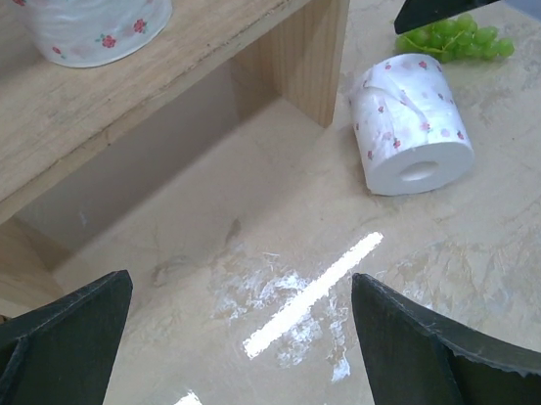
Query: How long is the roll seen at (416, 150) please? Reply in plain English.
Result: I'd put the roll seen at (416, 150) at 15.4 cm.
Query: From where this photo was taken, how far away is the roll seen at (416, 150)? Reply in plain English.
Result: 37.1 cm.
